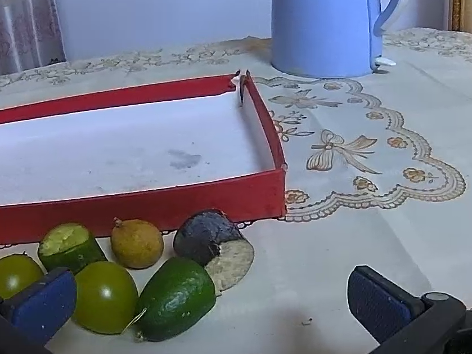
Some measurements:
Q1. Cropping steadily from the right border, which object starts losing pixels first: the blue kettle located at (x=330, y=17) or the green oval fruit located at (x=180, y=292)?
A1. The blue kettle.

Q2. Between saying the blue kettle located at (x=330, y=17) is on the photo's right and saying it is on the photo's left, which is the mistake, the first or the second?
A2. The second.

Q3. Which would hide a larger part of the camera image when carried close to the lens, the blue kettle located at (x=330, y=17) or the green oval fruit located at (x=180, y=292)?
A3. The blue kettle.

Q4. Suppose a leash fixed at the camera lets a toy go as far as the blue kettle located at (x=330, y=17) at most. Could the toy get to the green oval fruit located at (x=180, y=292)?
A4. Yes.

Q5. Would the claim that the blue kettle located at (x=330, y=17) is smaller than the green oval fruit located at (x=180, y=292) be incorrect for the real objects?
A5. Yes.

